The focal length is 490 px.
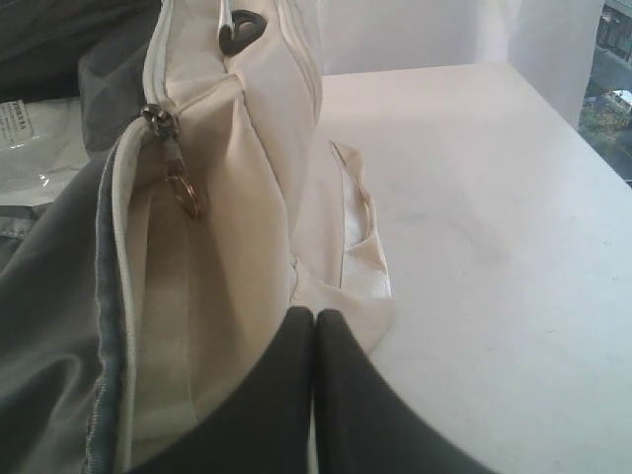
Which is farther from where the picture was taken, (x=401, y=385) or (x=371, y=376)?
(x=401, y=385)

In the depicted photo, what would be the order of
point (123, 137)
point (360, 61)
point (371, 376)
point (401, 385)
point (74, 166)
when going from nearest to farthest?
point (371, 376) < point (123, 137) < point (401, 385) < point (74, 166) < point (360, 61)

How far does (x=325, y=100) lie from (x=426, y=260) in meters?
0.337

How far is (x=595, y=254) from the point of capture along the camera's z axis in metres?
0.382

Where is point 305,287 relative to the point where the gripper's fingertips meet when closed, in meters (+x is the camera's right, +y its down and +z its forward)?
(-0.005, 0.011, 0.175)

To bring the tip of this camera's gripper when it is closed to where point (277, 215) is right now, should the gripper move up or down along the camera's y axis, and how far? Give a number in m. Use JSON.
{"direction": "up", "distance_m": 0.033}

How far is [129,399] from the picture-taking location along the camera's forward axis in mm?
174

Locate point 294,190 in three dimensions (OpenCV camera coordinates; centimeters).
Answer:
(-1.0, -1.3, 24.1)

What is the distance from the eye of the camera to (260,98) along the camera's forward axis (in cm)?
23.0

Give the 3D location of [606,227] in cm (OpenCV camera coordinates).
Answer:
(24.1, 0.9, 40.6)

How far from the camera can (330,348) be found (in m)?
0.095

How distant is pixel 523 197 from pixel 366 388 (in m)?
0.411

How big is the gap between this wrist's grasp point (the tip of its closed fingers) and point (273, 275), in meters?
0.119

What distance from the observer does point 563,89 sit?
0.807 m

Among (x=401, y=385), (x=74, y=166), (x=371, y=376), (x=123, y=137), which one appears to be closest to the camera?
(x=371, y=376)

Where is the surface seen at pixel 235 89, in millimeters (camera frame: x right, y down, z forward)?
(-37, -59, 226)

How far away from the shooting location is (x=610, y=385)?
0.292 m

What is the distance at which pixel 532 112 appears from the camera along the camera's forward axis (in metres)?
0.584

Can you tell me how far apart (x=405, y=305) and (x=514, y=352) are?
77 millimetres

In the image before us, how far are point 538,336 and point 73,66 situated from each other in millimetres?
442

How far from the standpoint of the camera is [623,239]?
393 mm

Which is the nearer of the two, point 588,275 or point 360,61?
point 588,275

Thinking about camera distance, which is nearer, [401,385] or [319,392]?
[319,392]

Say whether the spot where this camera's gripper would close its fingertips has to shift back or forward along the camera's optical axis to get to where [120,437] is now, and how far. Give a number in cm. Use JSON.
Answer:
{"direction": "forward", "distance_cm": 4.6}

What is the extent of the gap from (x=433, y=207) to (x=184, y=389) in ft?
0.929

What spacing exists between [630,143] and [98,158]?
7.248 feet

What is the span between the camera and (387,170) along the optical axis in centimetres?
50.0
